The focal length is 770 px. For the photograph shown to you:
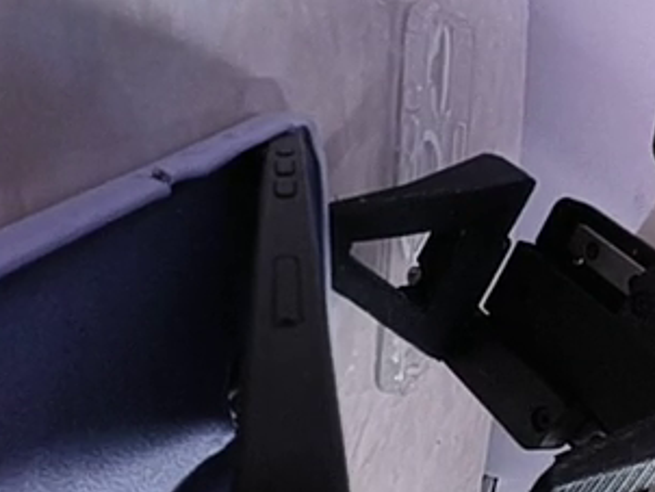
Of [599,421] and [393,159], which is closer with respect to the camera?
[599,421]

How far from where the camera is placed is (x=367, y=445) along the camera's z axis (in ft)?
0.974

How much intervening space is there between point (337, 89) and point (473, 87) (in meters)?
0.192

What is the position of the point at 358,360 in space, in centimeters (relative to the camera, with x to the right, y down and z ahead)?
(1.1, 4.1, 27.3)

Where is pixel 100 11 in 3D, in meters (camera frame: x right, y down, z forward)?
(-0.037, -0.038, 0.119)

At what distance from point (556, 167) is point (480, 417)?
0.233 meters

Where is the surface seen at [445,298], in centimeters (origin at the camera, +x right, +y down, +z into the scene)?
(3.6, 1.6, 23.3)

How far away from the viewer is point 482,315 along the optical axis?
243 millimetres

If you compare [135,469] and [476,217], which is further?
[476,217]

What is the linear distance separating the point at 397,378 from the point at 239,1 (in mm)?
194

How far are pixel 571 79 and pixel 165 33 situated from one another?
571 mm

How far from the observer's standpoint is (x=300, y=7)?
19.0cm

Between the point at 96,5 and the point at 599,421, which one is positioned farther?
the point at 599,421

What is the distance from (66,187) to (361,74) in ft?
0.444

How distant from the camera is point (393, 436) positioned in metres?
0.336

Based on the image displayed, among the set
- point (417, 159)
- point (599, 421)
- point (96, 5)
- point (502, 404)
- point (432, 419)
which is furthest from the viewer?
point (432, 419)

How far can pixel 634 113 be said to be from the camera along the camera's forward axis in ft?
2.053

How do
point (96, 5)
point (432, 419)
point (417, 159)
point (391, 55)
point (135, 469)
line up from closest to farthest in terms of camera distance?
point (96, 5) → point (135, 469) → point (391, 55) → point (417, 159) → point (432, 419)

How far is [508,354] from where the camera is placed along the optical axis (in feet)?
0.757

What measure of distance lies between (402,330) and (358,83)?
0.254 ft

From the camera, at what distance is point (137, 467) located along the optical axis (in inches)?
5.61

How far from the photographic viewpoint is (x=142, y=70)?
13.2 cm

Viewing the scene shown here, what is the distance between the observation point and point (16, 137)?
0.106m
